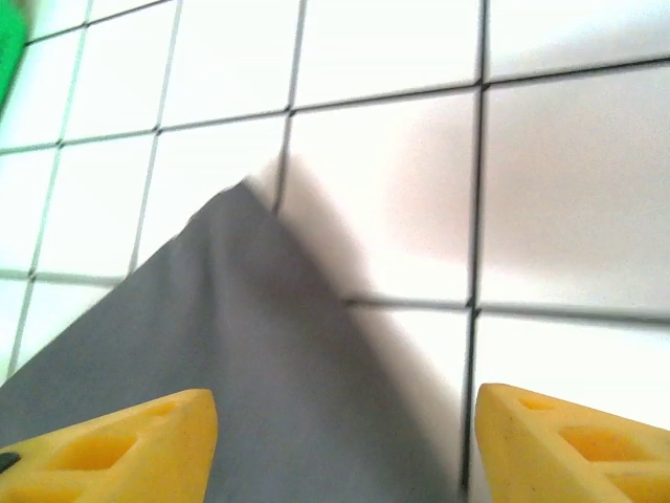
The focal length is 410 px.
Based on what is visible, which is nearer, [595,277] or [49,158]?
[595,277]

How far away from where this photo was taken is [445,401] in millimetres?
166

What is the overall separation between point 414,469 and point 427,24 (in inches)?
7.97

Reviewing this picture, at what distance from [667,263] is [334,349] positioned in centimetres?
13.1

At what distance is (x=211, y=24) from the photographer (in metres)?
0.264

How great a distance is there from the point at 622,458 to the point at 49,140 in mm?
383

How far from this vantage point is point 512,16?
185 mm

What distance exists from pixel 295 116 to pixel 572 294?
158 mm

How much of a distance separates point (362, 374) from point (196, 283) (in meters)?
0.106

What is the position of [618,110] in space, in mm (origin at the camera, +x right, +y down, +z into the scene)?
(111, -57, 160)

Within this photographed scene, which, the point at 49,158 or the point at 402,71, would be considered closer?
the point at 402,71

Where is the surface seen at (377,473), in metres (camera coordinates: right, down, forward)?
(0.018, 0.089, 0.168)

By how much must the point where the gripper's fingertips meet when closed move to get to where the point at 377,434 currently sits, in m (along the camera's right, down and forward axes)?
(0.016, 0.040, 0.078)

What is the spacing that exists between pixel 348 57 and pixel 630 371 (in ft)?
0.621

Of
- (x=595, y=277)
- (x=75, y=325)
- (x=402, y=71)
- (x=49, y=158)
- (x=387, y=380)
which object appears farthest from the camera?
(x=49, y=158)

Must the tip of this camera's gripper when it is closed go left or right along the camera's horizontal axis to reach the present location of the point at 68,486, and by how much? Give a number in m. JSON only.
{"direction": "left", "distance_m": 0.039}

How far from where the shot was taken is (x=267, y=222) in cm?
21.2

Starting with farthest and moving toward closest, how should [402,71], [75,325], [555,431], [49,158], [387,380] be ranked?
[49,158]
[75,325]
[402,71]
[387,380]
[555,431]

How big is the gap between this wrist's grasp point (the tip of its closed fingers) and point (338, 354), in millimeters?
91

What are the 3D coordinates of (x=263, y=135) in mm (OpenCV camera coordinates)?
(-40, -67, 230)

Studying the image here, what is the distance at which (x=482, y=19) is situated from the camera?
0.190 m

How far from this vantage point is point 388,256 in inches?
7.39

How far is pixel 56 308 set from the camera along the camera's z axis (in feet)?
0.902

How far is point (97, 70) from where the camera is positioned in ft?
1.001

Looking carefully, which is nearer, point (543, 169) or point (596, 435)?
point (596, 435)

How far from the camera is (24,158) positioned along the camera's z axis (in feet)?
1.062

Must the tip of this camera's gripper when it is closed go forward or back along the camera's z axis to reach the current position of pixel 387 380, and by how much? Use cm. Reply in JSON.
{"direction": "forward", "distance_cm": 8.2}
